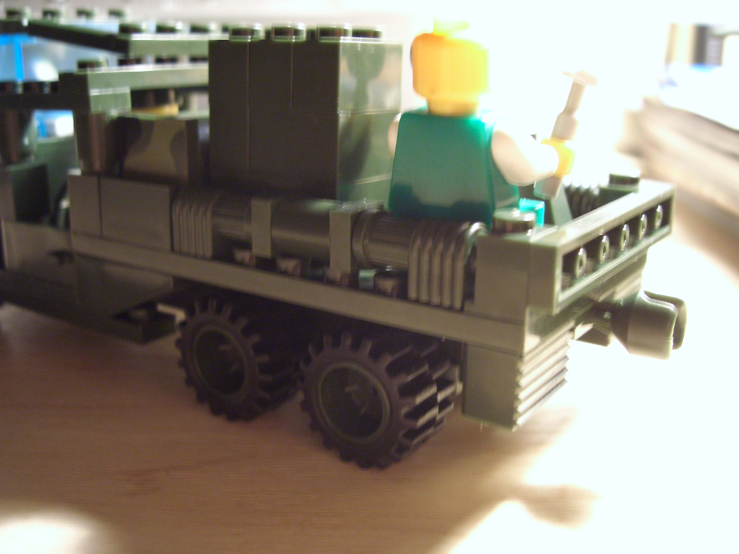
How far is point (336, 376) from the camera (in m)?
0.116
